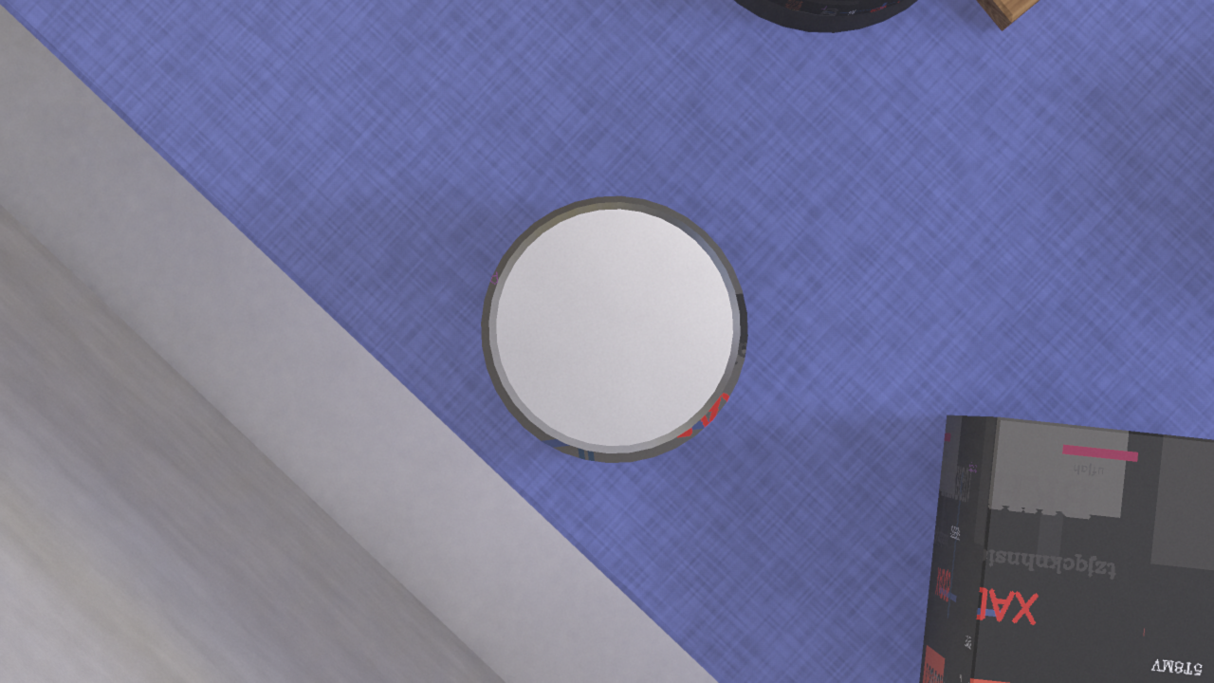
Is the spot at [1047, 109] more distant from the camera than 50 centimeters? Reply YES or NO.

YES.

Estimate the camera's range to the spot at [239, 147]. In centimeters, please. Number only.

90.2

I need to know which of the jar near [614, 329] and the spot at [415, 410] is farther from the camera.

spot at [415, 410]

How far do you reckon the spot at [1094, 601] is from the jar near [614, 329] in centimeters? Number only.

14.3

